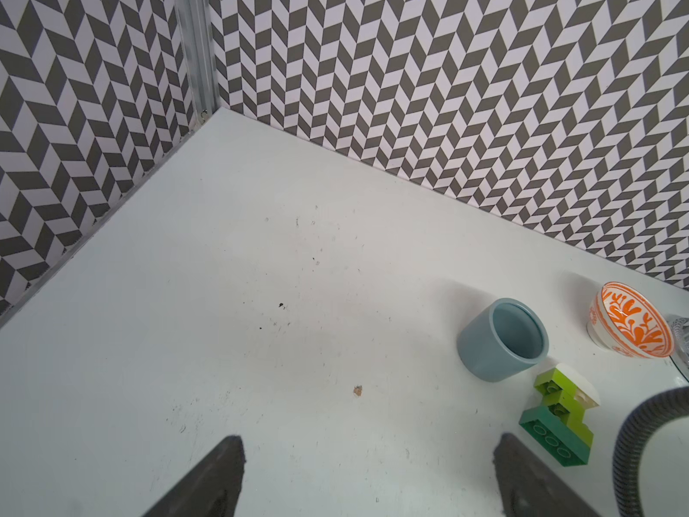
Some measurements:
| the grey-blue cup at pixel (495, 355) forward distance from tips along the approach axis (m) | 0.19 |
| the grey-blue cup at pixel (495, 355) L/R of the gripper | right |
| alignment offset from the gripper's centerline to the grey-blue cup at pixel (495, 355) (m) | right by 0.15, down by 0.13 |
